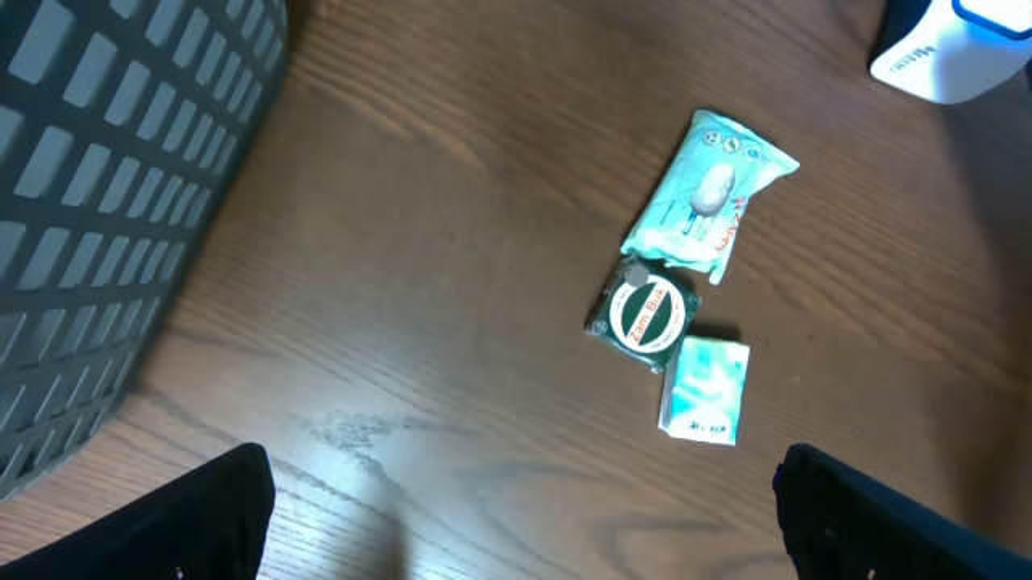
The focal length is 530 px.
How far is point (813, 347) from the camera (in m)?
0.418
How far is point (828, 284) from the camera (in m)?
0.421
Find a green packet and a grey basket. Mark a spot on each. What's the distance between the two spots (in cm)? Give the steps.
Green packet: at (642, 313), depth ≈ 37.7 cm
Grey basket: at (141, 78), depth ≈ 21.2 cm
Offset in the image plane ≈ 26.5 cm
Depth offset = 37.7 - 21.2 = 16.5 cm
Total distance = sqrt(offset in the image plane^2 + depth offset^2) = sqrt(26.5^2 + 16.5^2) = 31.2 cm
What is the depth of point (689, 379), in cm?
37.7
